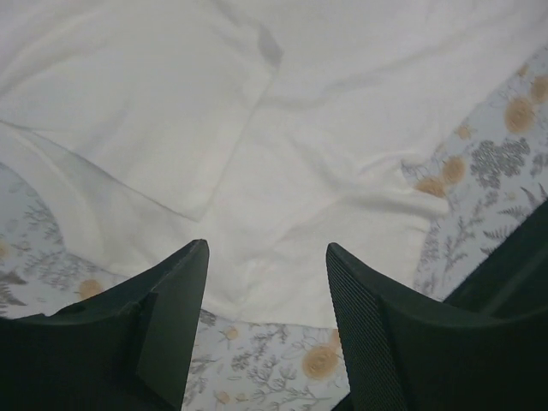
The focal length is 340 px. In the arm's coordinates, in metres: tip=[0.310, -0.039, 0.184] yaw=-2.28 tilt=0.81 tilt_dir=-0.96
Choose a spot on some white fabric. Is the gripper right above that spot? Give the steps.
White fabric: at (360, 103)
Spot straight below the gripper: (220, 210)
Error right in the picture: about 0.139 m
Error up in the picture: about 0.105 m
Picture right, in the arm's axes = (cos(yaw), sin(yaw)) = (cos(-2.28), sin(-2.28)) = (-0.651, -0.759)
Picture up, in the arm's axes = (-sin(yaw), cos(yaw)) = (0.759, -0.651)
Move = error right * picture right + error up * picture up = 0.139 * (-0.651, -0.759) + 0.105 * (0.759, -0.651) = (-0.011, -0.174) m
Target = tip + move = (0.310, -0.039) + (-0.011, -0.174) = (0.299, -0.213) m
Distance to move = sqrt((-0.011)^2 + (-0.174)^2) = 0.174 m
Lined up (within 0.02 m)? 0.174 >= 0.02, so no
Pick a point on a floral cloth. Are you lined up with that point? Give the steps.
Floral cloth: at (490, 167)
Spot straight below the gripper: (220, 210)
Error right in the picture: about 0.307 m
Error up in the picture: about 0.042 m
Picture right, in the arm's axes = (cos(yaw), sin(yaw)) = (cos(-2.28), sin(-2.28)) = (-0.651, -0.759)
Picture up, in the arm's axes = (-sin(yaw), cos(yaw)) = (0.759, -0.651)
Move = error right * picture right + error up * picture up = 0.307 * (-0.651, -0.759) + 0.042 * (0.759, -0.651) = (-0.168, -0.260) m
Target = tip + move = (0.310, -0.039) + (-0.168, -0.260) = (0.142, -0.299) m
Distance to move = sqrt((-0.168)^2 + (-0.260)^2) = 0.310 m
Lined up (within 0.02 m)? 0.310 >= 0.02, so no
